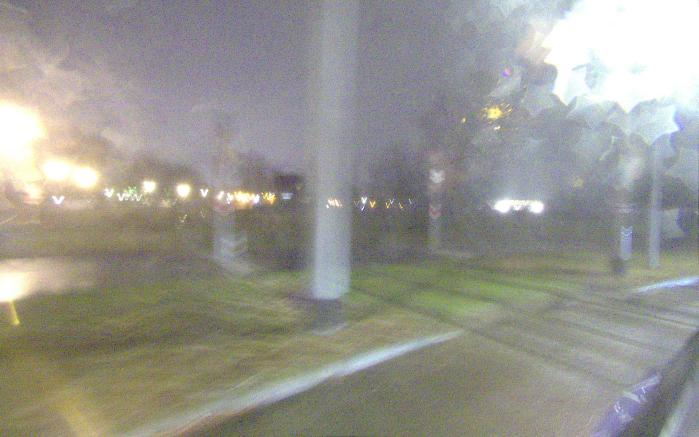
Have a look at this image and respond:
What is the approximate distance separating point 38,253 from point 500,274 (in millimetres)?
11303

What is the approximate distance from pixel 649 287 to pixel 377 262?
593 cm

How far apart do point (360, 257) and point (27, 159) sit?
8319 cm

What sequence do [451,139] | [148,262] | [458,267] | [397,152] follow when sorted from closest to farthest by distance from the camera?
[148,262] < [458,267] < [451,139] < [397,152]

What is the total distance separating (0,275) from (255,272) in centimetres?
460

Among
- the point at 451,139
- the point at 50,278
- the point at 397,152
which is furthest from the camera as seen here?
the point at 397,152

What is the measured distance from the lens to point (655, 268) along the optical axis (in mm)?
9642

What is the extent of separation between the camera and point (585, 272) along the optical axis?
908 centimetres

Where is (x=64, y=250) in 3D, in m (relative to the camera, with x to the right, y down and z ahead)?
(-7.59, 0.93, 9.79)

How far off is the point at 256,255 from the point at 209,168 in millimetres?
2840

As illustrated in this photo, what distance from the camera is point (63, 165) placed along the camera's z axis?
256 ft

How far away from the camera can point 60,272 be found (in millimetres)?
7265

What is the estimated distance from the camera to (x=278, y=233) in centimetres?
1863

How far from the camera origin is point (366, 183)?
47.2 metres

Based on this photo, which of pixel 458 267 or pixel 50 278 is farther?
pixel 458 267

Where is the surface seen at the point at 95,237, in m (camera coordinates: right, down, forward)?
(-8.82, 0.80, 12.80)

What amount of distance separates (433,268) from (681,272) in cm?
633

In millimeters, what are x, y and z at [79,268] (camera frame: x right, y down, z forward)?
(-5675, 1103, 7718)

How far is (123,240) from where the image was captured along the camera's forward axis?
12356 mm

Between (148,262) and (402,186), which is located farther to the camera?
(402,186)

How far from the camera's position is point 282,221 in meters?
29.6

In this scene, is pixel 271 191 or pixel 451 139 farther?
pixel 271 191

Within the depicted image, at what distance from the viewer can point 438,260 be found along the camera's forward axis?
11.0m
